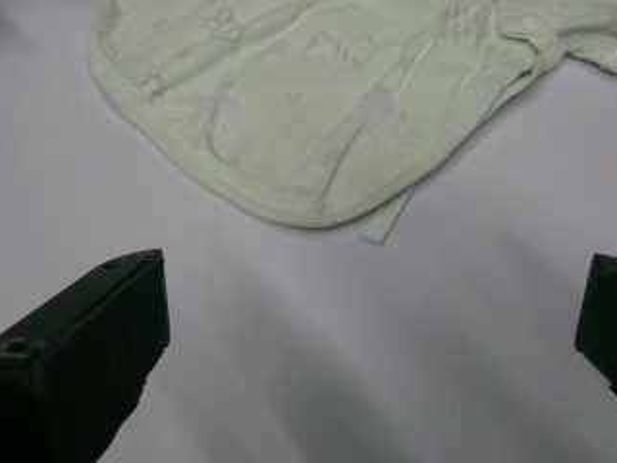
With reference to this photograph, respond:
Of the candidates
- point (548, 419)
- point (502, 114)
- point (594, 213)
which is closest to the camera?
point (548, 419)

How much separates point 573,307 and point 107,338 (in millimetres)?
124

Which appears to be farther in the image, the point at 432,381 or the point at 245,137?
the point at 245,137

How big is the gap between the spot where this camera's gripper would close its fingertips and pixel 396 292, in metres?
0.028

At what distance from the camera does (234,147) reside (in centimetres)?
16.9

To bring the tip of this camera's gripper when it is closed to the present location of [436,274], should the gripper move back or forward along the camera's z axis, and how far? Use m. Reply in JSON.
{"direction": "forward", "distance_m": 0.021}

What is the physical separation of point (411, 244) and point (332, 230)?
0.090 ft

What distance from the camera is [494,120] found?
16.0 centimetres

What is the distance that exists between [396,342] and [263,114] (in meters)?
0.107

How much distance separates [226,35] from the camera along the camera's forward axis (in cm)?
20.1

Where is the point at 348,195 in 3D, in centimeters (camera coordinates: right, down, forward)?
(1.4, -1.3, 14.9)

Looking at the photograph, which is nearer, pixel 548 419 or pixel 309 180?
pixel 548 419

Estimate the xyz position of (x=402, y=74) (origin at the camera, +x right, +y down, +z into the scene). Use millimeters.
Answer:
(39, -66, 174)

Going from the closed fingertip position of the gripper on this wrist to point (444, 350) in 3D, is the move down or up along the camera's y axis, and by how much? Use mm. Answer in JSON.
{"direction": "down", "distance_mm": 28}

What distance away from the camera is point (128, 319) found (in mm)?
74

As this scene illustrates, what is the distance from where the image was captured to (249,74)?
18.9 cm

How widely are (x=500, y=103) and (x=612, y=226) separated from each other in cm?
6.0

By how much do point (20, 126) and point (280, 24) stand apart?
129mm

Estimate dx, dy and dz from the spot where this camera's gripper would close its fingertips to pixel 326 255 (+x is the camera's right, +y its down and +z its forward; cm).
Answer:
(-0.8, 0.2, 3.0)

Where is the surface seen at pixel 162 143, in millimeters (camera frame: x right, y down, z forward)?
(-60, -36, 175)

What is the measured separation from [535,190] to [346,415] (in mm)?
99

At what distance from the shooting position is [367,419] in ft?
0.379

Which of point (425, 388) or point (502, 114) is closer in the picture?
point (425, 388)

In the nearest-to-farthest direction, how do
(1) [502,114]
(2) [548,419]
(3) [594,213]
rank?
(2) [548,419], (3) [594,213], (1) [502,114]

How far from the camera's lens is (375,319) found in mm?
129

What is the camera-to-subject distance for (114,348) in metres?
0.070

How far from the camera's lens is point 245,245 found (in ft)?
0.486
